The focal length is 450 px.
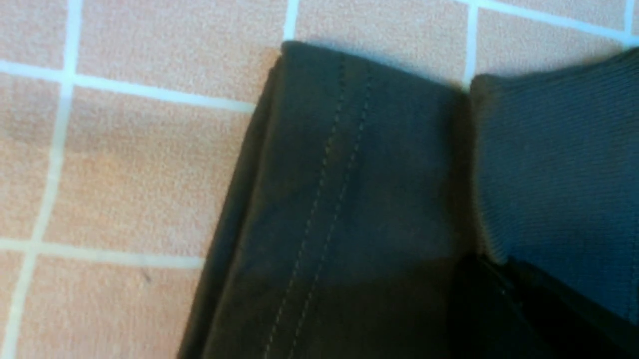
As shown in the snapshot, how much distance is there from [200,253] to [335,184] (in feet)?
0.12

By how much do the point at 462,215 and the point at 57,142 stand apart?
96 mm

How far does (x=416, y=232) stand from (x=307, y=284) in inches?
1.17

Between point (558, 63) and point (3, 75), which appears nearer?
point (3, 75)

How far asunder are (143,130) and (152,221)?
0.02 m

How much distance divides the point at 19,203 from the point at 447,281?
100 millimetres

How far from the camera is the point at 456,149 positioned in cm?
11.6

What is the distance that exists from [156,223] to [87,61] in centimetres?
3.9

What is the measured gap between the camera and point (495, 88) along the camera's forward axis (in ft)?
0.38

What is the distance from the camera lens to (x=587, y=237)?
0.386 feet

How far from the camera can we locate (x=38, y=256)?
100 millimetres

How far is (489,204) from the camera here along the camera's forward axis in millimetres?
113

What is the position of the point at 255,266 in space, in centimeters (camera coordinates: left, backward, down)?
(1.5, -10.4, 1.9)

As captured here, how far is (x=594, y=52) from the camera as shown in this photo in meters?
0.12

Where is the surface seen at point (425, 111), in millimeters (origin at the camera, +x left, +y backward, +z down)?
(-27, -115, -19)

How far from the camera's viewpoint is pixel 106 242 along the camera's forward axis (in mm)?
102

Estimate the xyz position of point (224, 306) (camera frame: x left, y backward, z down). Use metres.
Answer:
(0.022, -0.103, 0.028)

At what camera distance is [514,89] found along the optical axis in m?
0.12

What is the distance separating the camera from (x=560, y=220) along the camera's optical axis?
116 millimetres
